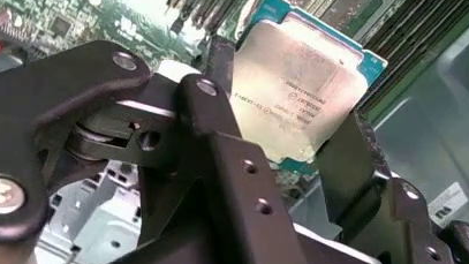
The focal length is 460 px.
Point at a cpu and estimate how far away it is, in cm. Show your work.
Location: (300, 85)
Edges: (234, 52), (343, 119)
Apparent span = √((343 − 234)² + (119 − 52)²) = 128 px
Real span ≈ 4.3 cm
Distance = focal length × real span / apparent span = 460 × 4.3 / 128 = 15.5 cm
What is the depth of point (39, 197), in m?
0.065
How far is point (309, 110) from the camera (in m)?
0.150
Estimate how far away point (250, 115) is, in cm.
15.1
